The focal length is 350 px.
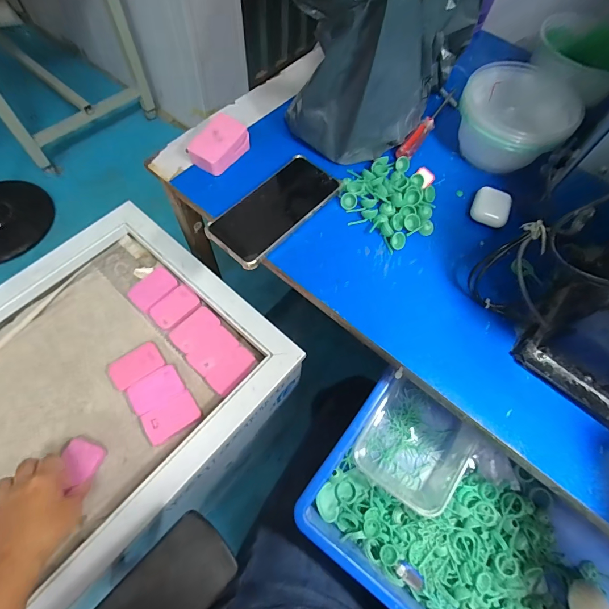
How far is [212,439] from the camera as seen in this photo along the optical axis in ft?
1.47

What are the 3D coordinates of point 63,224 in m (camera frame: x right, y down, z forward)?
(-0.902, -0.301, 1.315)

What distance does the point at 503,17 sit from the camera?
65.0cm

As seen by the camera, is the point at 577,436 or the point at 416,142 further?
the point at 416,142

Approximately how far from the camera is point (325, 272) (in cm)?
39.8

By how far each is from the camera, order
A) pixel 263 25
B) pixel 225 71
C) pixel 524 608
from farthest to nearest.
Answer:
pixel 263 25 → pixel 225 71 → pixel 524 608

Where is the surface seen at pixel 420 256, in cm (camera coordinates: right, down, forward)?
(13.6, -5.6, 41.0)

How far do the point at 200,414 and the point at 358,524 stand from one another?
0.24m

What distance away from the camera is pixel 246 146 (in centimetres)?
45.9

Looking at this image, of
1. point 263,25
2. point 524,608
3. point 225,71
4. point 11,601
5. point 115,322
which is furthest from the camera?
point 263,25

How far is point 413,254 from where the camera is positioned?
41.0 centimetres

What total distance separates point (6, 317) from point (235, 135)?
1.449 feet

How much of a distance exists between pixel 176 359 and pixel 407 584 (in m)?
0.41

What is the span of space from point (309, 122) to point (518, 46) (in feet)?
1.59

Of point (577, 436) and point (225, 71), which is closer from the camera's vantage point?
point (577, 436)

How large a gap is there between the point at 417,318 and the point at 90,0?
1.73 metres

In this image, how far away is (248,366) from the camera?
51.6 centimetres

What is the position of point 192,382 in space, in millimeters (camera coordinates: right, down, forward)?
(-166, 115, 521)

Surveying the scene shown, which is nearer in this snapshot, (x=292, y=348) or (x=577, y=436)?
(x=577, y=436)

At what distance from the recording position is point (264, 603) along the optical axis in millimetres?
377

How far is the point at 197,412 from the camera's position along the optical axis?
48.7 cm

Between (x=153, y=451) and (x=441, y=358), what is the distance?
0.39m

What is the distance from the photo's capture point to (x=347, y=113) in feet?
1.30
